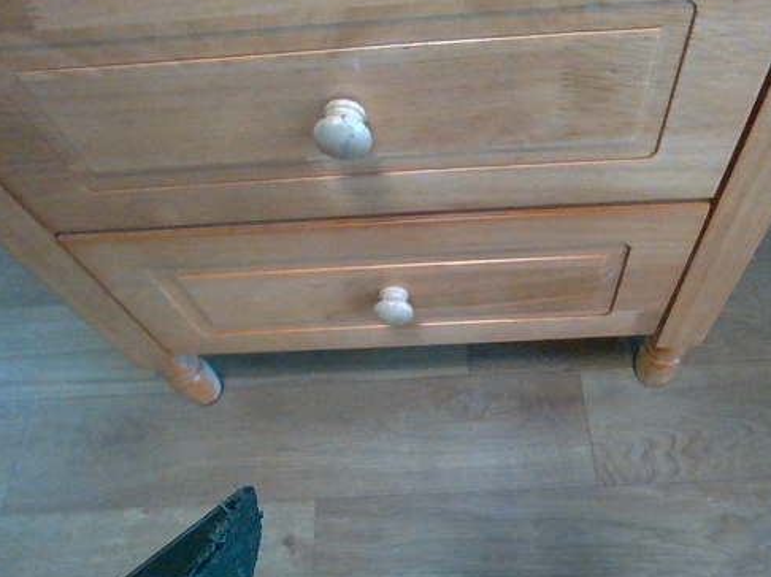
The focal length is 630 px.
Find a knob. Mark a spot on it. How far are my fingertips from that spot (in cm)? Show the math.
Where the fingertips would meet: at (504, 504), depth ≈ 10.0 cm
Knob: at (343, 133), depth ≈ 27.0 cm
Ahead = object depth - fingertip depth = 27.0 - 10.0 = 17.0 cm
Right of the fingertips ≈ -5.6 cm
Down from the fingertips ≈ -12.1 cm
Straight-line distance = √(ahead² + right² + down²) = √(17.0² + (-5.6)² + (-12.1)²) = 21.6 cm
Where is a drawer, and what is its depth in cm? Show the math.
Location: (543, 275)
Edges: (112, 295), (683, 268)
Size in the image = √((683 - 112)² + (295 - 268)²) = 572 px
Real size ≈ 36.9 cm
Distance = focal length · real size / size in the image = 630 · 36.9 / 572 = 40.6 cm
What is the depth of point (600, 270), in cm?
39.7
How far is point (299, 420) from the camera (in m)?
0.58
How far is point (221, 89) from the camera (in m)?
0.27
